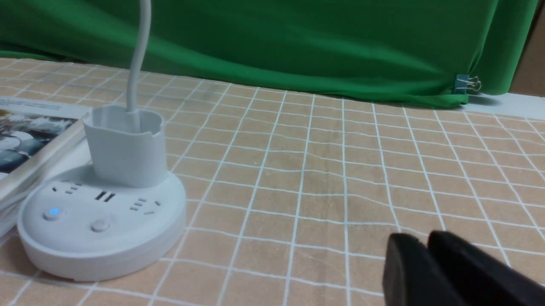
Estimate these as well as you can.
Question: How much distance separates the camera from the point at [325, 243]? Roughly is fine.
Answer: About 35 centimeters.

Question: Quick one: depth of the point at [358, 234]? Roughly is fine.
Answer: About 37 centimeters.

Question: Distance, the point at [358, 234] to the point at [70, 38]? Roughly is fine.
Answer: About 57 centimeters.

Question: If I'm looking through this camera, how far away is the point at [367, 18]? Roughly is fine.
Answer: About 57 centimeters.

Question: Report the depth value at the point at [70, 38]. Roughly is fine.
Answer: About 64 centimeters.

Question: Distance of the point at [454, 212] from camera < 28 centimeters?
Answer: Nope.

